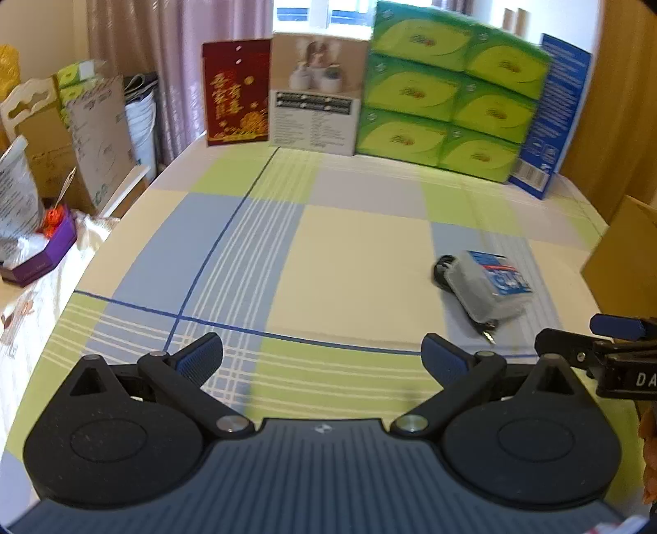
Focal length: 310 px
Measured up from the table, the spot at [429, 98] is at 0.110 meters.
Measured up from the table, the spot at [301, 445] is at 0.135 meters.
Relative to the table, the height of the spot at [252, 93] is 0.084 meters.
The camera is 0.199 meters above the table.
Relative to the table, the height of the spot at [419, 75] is 0.140 meters.
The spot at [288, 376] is 0.000 meters above the table.
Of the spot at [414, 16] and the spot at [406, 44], the spot at [414, 16] is higher.
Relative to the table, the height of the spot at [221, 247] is 0.000 meters.
